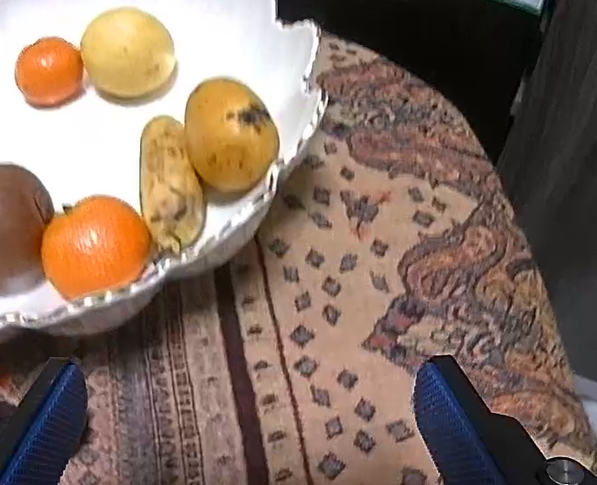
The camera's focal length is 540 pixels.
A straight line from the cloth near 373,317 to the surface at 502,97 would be 0.284 m long.
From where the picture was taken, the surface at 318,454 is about 0.199 m away.
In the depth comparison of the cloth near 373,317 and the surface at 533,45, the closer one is the cloth near 373,317.
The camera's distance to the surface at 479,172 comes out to 0.305 m.
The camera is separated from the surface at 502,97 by 0.431 m.
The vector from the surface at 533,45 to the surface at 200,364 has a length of 0.348 m.
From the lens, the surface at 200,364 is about 0.222 m away.
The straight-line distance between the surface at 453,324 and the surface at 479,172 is 0.108 m.
